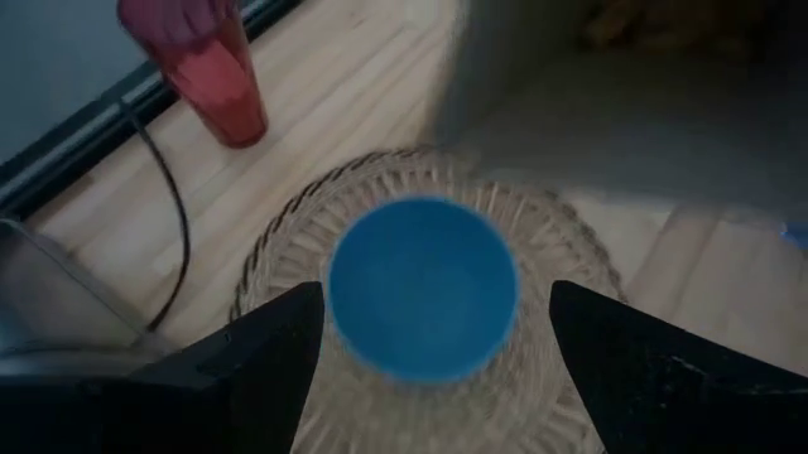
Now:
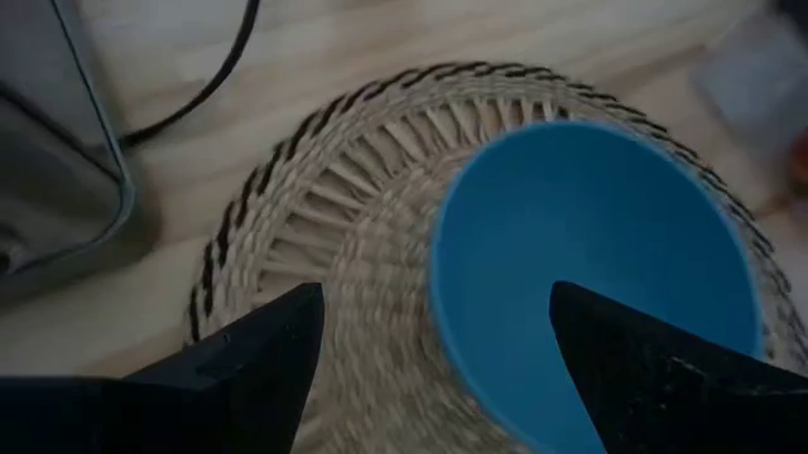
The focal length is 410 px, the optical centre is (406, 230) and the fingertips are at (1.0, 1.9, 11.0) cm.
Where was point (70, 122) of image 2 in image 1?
[109, 336]
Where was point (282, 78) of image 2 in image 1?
[220, 244]
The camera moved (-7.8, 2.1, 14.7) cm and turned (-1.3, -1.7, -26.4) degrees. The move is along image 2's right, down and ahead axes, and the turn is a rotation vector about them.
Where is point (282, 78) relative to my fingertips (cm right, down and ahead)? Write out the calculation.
Match in image 1: (220, 244)
Lens distortion: small
Corrected for the turn = (220, 244) rotated by (1.3, 1.7, 26.4) degrees = (249, 154)
Parallax in y = 154 - 78 = 76 px
Pixels from centre = 154 - 230 = -76 px
Depth = (focal length * move down - pixels from centre * move ahead) / parallax = (410 * 2.1 - (-76) * 14.7) / 76 = (861 - (-1117.2)) / 76 = 1978.2 / 76 = 26.0 cm
Right of the camera = (x - centre x) * depth / focal length = (282 - 406) * 26.0 / 410 = -7.9 cm
Down from the camera = (y - centre y) * depth / focal length = (78 - 230) * 26.0 / 410 = -9.6 cm
Offset = (right, down, depth) - fingertips = (-7.9, -9.6, 26.0) - (1.0, 1.9, 11.0) = (-8.9, -11.5, 15.0) cm
Between the fingers? no
